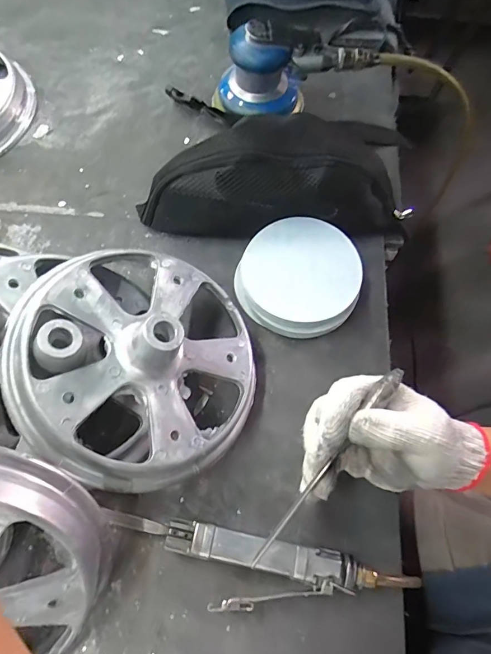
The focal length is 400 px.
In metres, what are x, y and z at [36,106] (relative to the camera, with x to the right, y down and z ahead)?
(-0.274, -0.289, 0.536)

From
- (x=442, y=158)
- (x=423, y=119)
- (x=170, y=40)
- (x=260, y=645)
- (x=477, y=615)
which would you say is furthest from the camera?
(x=442, y=158)

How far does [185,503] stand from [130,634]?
106mm

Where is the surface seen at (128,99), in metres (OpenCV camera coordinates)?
(-0.155, -0.301, 0.543)

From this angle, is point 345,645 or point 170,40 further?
point 170,40

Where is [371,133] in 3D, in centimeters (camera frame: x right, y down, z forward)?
(15.0, -22.9, 49.2)

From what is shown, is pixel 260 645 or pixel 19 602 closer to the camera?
pixel 19 602

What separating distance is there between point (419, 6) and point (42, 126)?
3.205 feet

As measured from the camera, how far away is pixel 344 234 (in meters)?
0.420

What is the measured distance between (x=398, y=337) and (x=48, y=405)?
1024 millimetres

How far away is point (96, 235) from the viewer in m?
0.461

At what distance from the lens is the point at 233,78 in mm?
496

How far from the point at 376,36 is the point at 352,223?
0.285 meters

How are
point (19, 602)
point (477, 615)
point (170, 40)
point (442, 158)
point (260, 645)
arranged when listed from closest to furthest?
point (19, 602)
point (260, 645)
point (477, 615)
point (170, 40)
point (442, 158)

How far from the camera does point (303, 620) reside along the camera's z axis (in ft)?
1.052

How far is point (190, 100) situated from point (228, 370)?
0.362 metres

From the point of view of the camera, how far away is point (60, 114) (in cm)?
53.3

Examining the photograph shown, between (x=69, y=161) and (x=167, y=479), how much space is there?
407 millimetres

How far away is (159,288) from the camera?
359 millimetres

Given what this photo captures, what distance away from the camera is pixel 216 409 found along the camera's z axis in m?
0.388

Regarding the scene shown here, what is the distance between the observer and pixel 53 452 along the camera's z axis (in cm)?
29.8

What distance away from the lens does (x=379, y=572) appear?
328 mm

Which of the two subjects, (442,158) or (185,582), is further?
(442,158)
